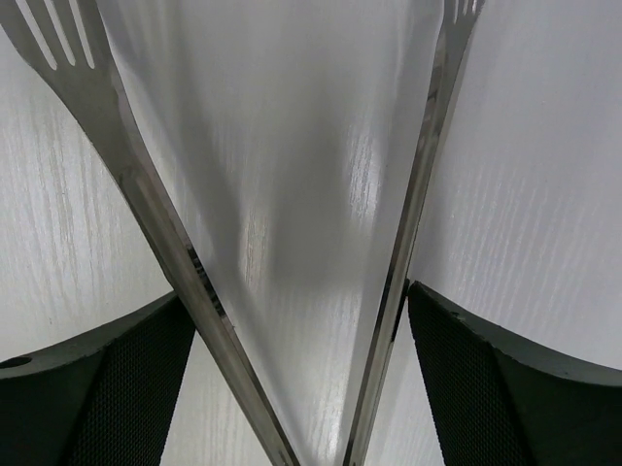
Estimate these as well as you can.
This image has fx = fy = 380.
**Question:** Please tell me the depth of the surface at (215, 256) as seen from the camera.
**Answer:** 5.6 inches.

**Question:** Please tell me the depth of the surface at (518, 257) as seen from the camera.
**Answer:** 5.6 inches.

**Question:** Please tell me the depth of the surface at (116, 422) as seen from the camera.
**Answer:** 3.3 inches.

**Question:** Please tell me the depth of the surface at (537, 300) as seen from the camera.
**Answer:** 5.9 inches.

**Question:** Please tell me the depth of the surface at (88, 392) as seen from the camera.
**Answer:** 2.9 inches.

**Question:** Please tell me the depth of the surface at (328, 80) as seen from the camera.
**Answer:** 4.8 inches.

